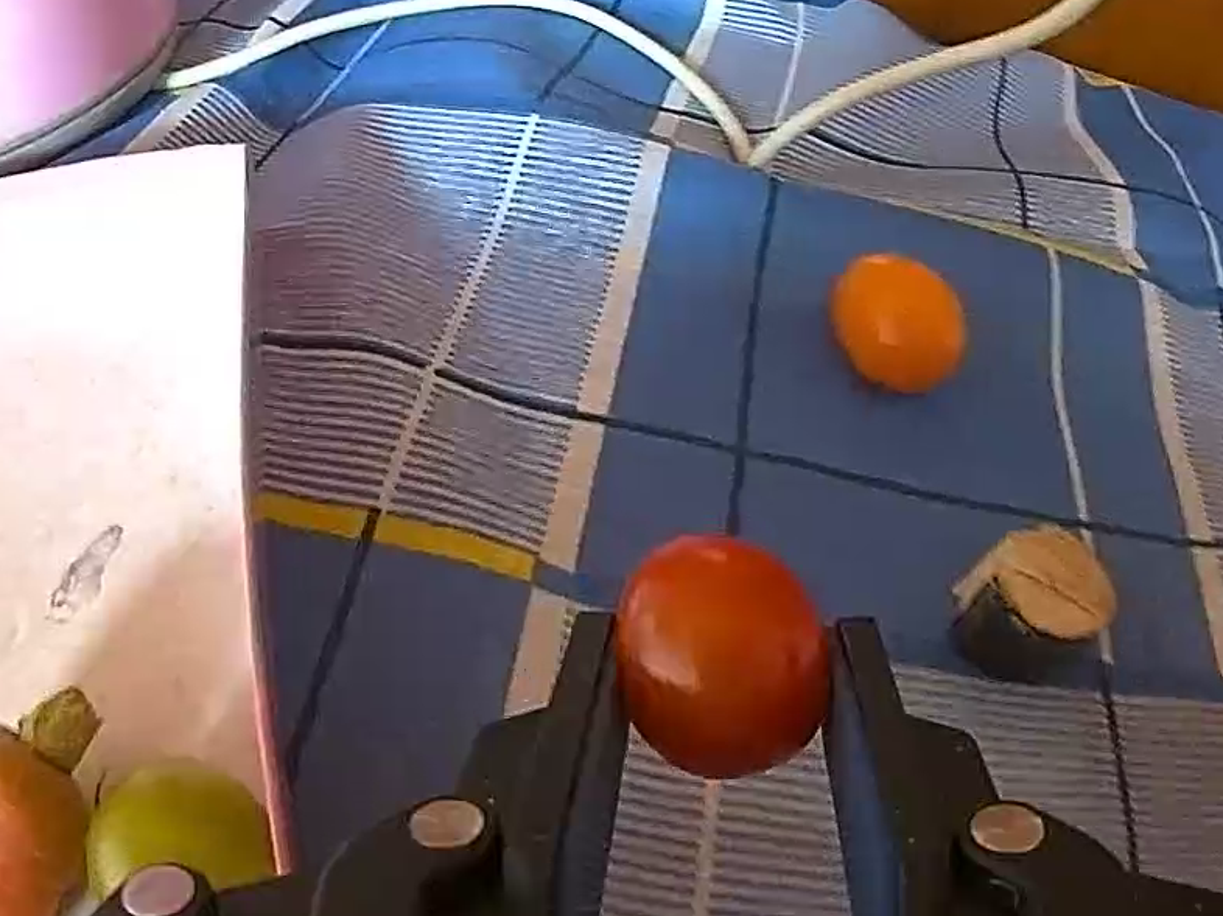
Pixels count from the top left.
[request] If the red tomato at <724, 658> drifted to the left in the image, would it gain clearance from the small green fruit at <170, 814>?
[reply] no
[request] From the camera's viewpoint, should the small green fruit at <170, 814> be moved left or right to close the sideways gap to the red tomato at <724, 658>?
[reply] right
